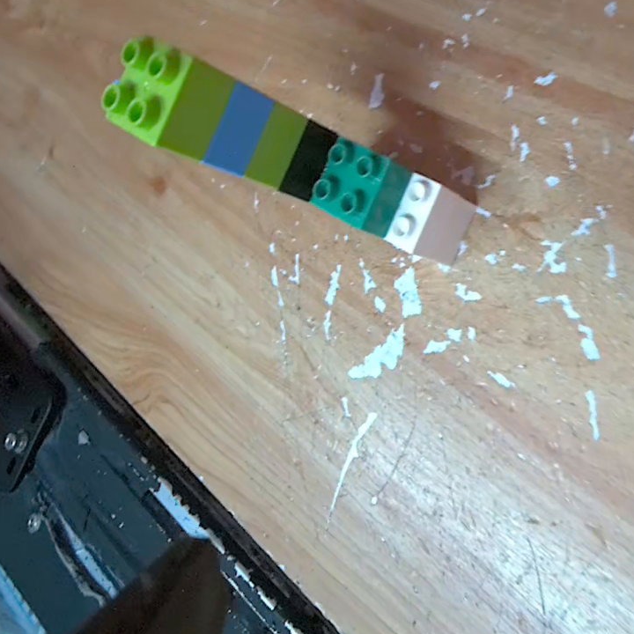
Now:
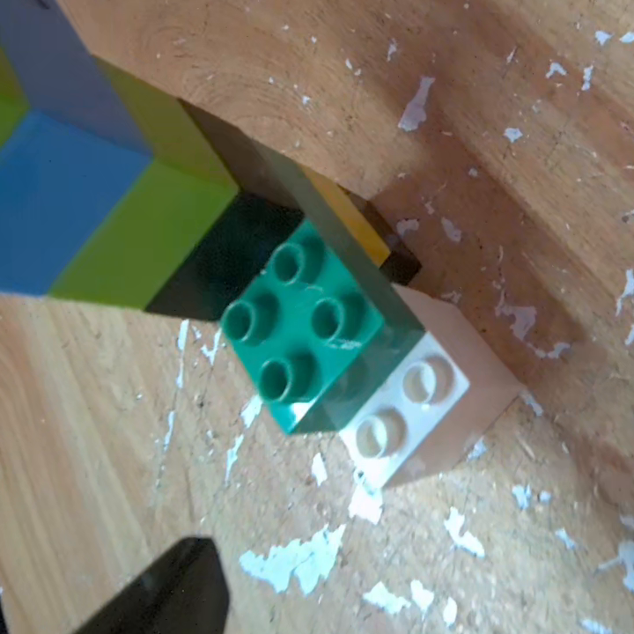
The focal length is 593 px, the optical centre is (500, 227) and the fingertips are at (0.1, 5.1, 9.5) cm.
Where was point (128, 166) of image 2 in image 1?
[267, 107]
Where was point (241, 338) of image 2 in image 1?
[323, 197]
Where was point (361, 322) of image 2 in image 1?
[380, 165]
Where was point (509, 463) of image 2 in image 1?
[480, 247]
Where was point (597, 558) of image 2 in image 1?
[535, 267]
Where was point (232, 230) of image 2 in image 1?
[310, 141]
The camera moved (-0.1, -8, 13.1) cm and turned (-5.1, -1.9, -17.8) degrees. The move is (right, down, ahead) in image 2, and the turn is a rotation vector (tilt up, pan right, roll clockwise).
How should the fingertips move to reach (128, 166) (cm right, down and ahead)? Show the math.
Match in image 1: (267, 107)
Lens distortion: small
With the camera's turn undone = (267, 107) rotated by (5.1, 1.9, 17.8) degrees = (340, -11)
Shift in x = 340 - 128 = 212 px
Pixels from centre = 340 - 500 = -160 px
Depth = (focal length × move right - pixels from centre × move ahead) / shift = (593 × (-0.1) - (-160) × 13.1) / 212 = (-59.3 - (-2096)) / 212 = 2036.7 / 212 = 9.6 cm
Right of the camera = (x - centre x) × depth / focal length = (128 - 500) × 9.6 / 593 = -6.0 cm
Down from the camera = (y - centre y) × depth / focal length = (166 - 227) × 9.6 / 593 = -1.0 cm
Offset = (right, down, depth) - fingertips = (-6.0, -1.0, 9.6) - (0.1, 5.1, 9.5) = (-6.1, -6.1, 0.1) cm
Between the fingers? no
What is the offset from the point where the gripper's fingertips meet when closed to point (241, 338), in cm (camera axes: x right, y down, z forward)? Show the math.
Match in image 1: (323, 197)
Lens distortion: small
With the camera's turn undone = (323, 197) rotated by (5.1, 1.9, 17.8) degrees = (368, 95)
Shift in y = 95 - 338 = -243 px
Pixels from centre = 95 - 227 = -132 px
Depth = (focal length × move down - pixels from centre × move ahead) / shift = (593 × (-8) - (-132) × 13.1) / (-243) = (-4744 - (-1729.2)) / (-243) = -3014.8 / (-243) = 12.4 cm
Right of the camera = (x - centre x) × depth / focal length = (241 - 500) × 12.4 / 593 = -5.4 cm
Down from the camera = (y - centre y) × depth / focal length = (338 - 227) × 12.4 / 593 = 2.3 cm
Offset = (right, down, depth) - fingertips = (-5.4, 2.3, 12.4) - (0.1, 5.1, 9.5) = (-5.5, -2.8, 2.9) cm
Between the fingers? no
